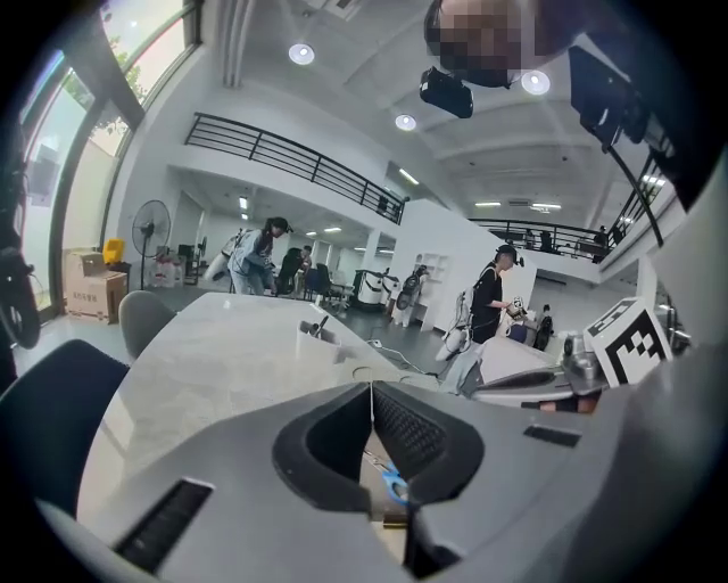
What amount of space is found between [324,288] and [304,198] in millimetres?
2045

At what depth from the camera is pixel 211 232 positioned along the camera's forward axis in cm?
466.0

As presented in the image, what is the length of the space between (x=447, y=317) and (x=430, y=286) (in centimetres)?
82.2

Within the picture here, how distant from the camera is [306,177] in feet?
10.840

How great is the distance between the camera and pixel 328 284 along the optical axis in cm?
297.7

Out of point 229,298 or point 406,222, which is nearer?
point 229,298

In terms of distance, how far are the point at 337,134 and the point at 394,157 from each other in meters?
1.851

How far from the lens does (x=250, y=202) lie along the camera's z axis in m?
4.042

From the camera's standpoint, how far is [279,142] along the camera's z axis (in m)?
2.714

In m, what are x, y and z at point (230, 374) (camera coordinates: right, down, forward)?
(-0.297, 0.180, 0.301)

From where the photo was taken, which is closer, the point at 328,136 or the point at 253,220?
the point at 328,136

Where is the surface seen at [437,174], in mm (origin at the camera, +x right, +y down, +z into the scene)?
(2603, -4254, 5195)

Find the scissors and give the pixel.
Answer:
[395,489]

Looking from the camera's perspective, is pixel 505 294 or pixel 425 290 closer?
pixel 505 294

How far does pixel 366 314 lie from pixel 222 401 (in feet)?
11.984

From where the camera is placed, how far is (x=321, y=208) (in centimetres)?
375.9

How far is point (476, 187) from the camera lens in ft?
17.303

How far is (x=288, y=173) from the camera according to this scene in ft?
9.614
